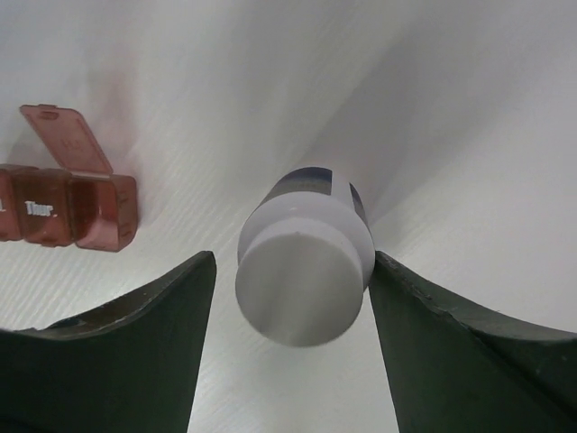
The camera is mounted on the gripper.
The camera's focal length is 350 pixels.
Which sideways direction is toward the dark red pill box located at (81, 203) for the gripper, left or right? left
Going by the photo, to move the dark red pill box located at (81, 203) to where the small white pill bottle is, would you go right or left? right
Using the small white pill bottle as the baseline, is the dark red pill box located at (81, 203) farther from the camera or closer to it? farther
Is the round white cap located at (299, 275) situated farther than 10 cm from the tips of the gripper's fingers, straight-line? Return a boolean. false
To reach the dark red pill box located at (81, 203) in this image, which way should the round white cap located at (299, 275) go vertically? up
